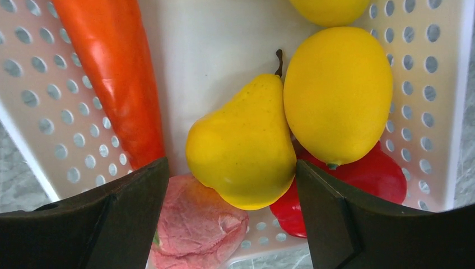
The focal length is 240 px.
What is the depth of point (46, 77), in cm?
12.9
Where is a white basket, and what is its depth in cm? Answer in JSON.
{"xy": [217, 38], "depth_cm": 17.4}
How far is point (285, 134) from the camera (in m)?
0.15
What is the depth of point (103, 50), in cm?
13.7
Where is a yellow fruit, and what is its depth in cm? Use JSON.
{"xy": [339, 78], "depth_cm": 13.1}
